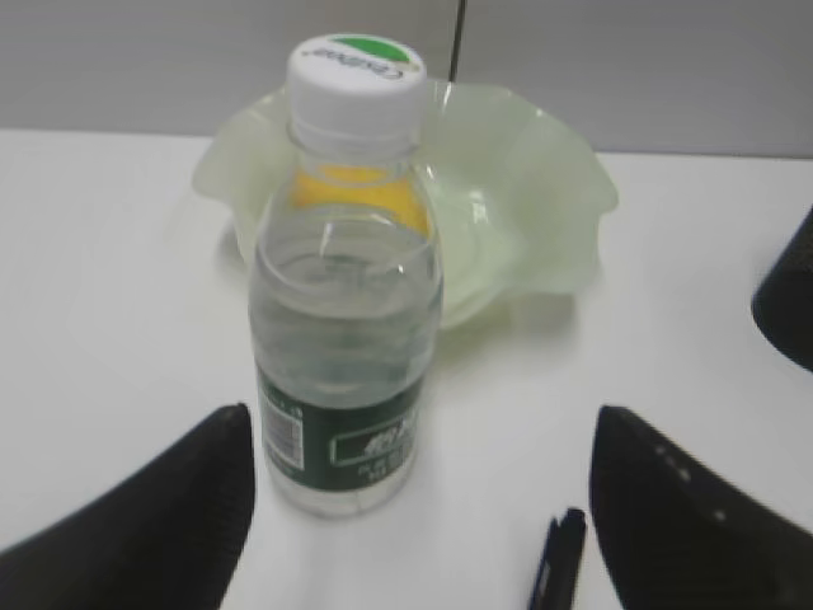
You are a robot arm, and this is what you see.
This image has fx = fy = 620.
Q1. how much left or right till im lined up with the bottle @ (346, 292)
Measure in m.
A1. 0.020 m left

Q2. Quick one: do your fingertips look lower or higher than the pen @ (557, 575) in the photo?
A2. higher

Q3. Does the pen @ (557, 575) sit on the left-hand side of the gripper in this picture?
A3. no

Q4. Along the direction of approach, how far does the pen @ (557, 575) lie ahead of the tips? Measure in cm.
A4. about 7.2 cm

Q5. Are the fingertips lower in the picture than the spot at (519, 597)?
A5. no

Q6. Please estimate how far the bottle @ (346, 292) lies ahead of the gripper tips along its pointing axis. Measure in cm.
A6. about 5.8 cm

